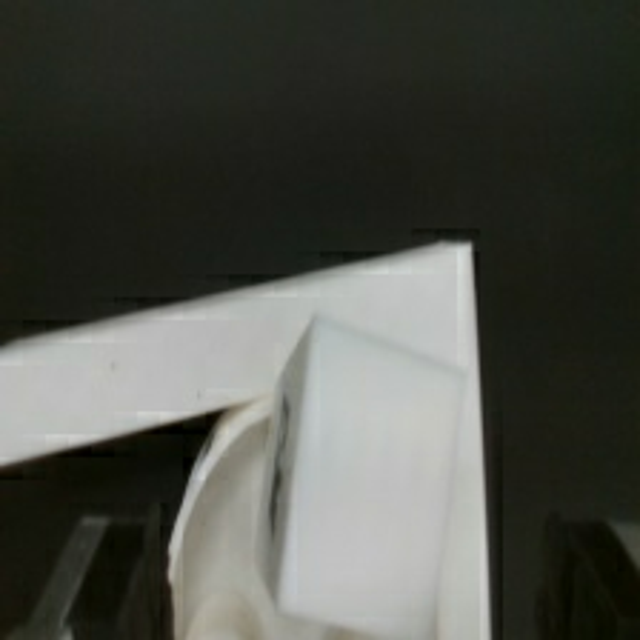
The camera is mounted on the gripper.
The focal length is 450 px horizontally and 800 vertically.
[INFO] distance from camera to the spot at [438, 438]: 95 mm.
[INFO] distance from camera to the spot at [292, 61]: 180 mm.
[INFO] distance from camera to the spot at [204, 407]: 153 mm.
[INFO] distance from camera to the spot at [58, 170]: 172 mm.
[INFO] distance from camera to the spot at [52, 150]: 171 mm.
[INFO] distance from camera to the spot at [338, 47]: 182 mm.
